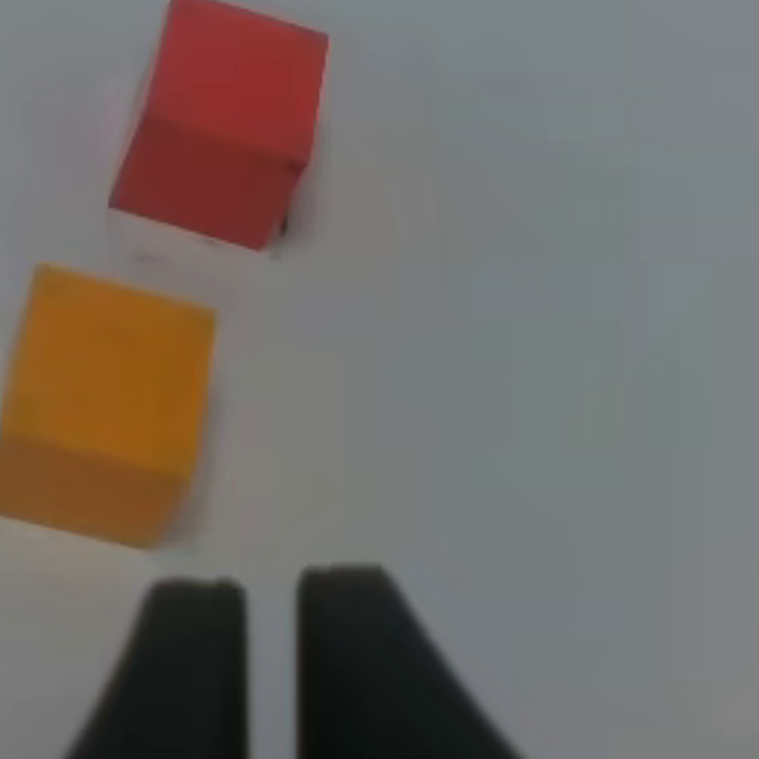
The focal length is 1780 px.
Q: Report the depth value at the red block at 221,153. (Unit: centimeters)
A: 40.5 centimeters
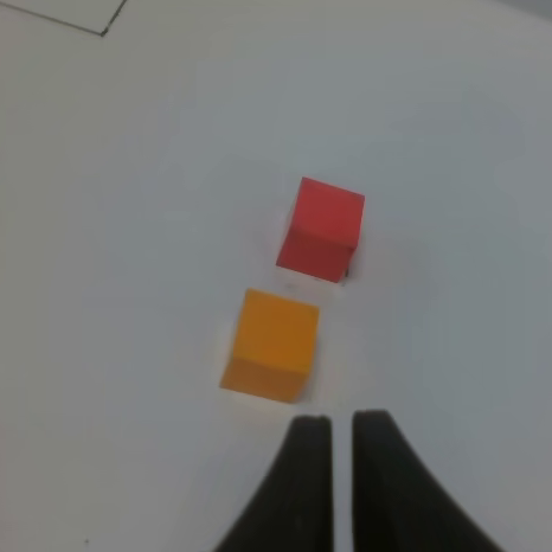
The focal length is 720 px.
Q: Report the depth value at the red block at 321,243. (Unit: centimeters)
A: 40.5 centimeters
